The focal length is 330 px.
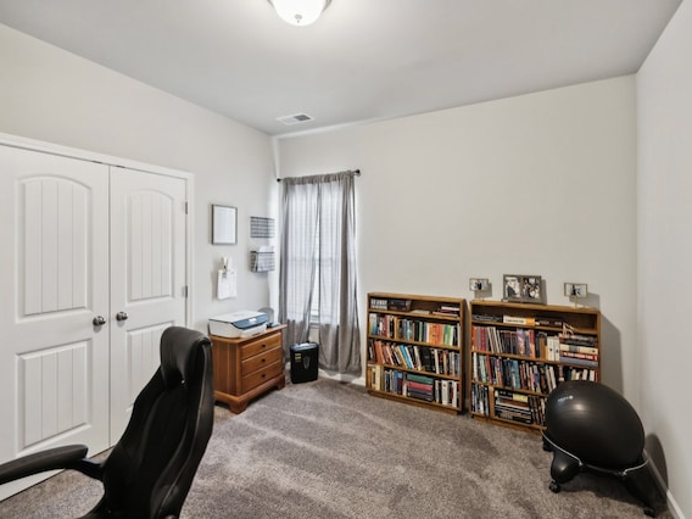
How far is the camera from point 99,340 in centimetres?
249

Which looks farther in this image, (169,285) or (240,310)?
(240,310)

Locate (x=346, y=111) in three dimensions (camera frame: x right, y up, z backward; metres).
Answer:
(0.01, 1.46, -3.31)

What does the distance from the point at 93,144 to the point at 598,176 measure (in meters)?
3.88

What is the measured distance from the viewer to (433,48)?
7.31ft

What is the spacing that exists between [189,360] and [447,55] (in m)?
2.45

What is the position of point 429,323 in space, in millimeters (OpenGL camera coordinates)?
(792, -604, -3130)

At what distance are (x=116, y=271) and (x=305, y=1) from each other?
2.25 metres

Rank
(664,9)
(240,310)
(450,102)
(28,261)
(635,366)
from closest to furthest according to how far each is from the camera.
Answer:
(664,9) → (28,261) → (635,366) → (450,102) → (240,310)

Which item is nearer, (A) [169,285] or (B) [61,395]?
(B) [61,395]

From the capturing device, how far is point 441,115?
3.26 m

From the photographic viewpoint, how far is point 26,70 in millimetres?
2159

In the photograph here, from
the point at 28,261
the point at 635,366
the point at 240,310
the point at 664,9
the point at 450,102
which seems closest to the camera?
the point at 664,9

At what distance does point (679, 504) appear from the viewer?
1752 mm

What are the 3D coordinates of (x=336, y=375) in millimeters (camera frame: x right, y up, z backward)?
(-98, -1333, -3830)

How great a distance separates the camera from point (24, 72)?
7.07 ft

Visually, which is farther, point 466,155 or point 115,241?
point 466,155

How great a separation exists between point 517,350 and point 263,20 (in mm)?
2973

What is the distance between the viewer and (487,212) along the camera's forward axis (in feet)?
10.1

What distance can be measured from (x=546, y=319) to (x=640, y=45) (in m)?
2.03

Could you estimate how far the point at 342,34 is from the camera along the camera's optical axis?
2101mm

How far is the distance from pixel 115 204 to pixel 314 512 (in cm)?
251

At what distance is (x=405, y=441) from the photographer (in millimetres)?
2551
